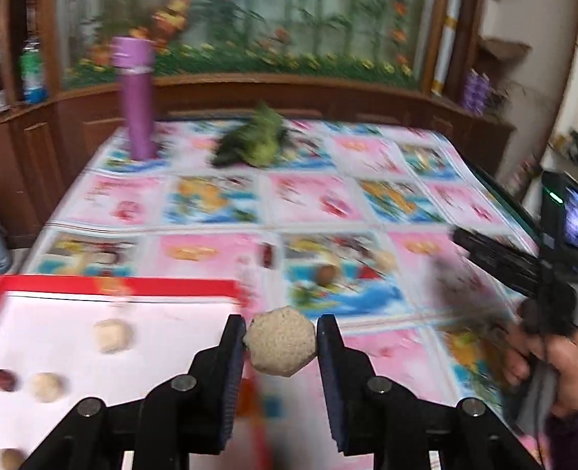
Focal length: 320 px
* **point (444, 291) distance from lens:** 332 mm
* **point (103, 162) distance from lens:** 472 mm
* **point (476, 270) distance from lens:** 368 mm
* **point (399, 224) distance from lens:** 425 mm
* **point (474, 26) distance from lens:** 1171 mm
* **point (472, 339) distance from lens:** 280 mm
